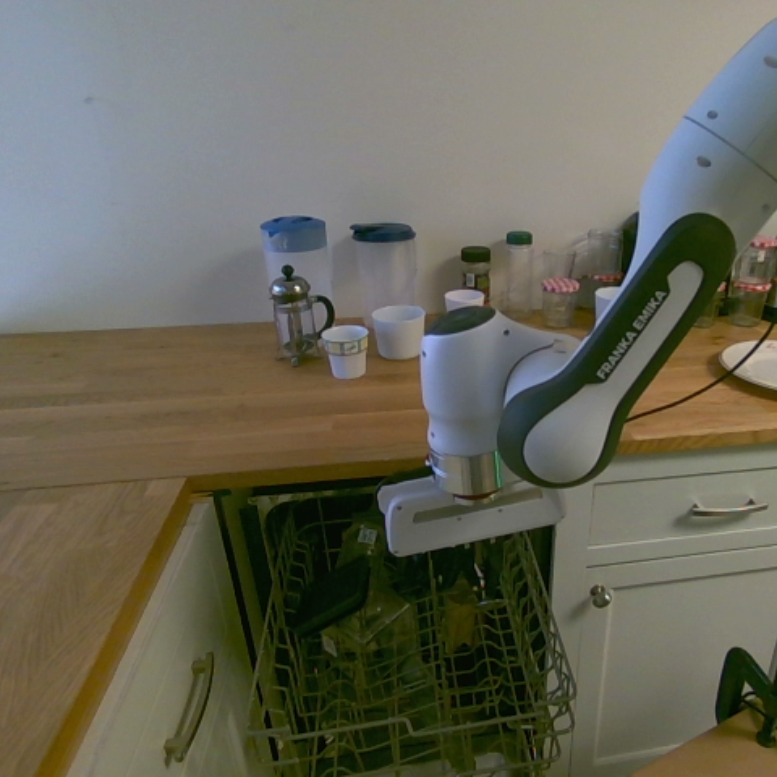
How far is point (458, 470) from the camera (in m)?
0.639
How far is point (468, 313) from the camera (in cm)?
62.3
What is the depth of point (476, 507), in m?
0.693
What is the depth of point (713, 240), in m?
0.487
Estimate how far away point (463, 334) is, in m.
0.586
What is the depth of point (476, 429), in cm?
62.4
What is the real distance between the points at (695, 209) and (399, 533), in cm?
42.7
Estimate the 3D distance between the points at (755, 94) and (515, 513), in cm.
45.3
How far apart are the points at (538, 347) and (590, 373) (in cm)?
10.9
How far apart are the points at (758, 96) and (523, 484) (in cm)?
40.9
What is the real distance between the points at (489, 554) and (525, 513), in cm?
6.7
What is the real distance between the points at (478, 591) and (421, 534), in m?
0.117
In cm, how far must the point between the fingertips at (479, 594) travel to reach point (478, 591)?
2.0
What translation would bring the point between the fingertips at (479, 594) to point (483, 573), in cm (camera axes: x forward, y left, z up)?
-2.7, -0.4, 3.3
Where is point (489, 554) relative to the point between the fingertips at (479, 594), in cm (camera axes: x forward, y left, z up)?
-3.6, -1.1, 5.8
